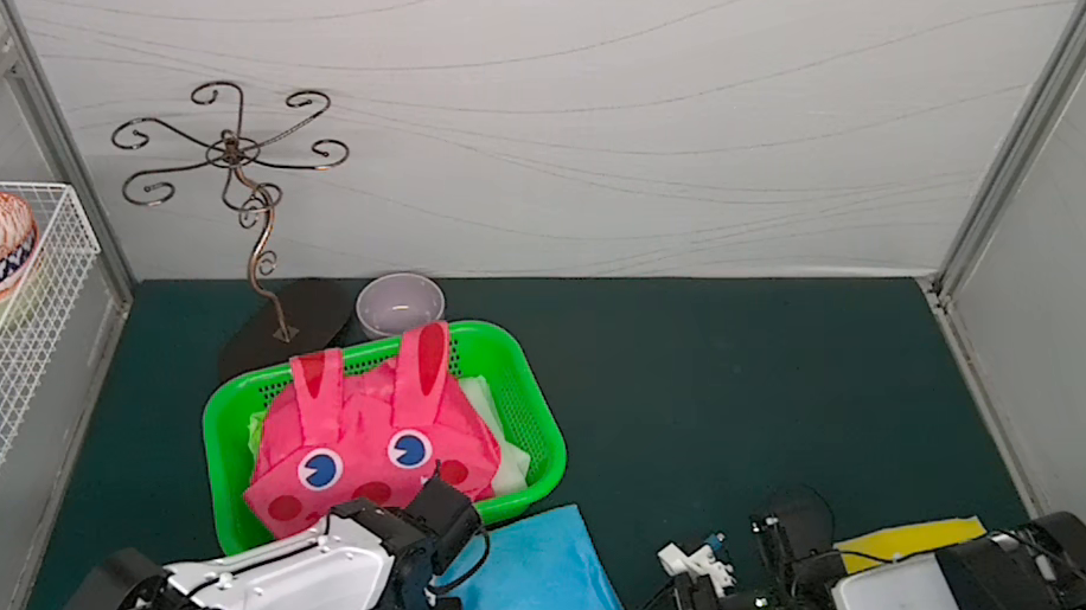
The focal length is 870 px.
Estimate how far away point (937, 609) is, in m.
0.602
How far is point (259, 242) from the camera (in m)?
1.021
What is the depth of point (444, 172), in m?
1.128
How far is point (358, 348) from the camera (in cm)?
102.8
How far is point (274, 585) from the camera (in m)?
0.538
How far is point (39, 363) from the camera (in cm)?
72.7
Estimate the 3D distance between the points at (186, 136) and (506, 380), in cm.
44.9
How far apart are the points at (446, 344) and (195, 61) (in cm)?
43.6
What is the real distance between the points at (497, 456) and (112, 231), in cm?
62.6
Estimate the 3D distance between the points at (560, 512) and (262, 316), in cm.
48.4
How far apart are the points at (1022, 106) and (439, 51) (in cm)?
71.0
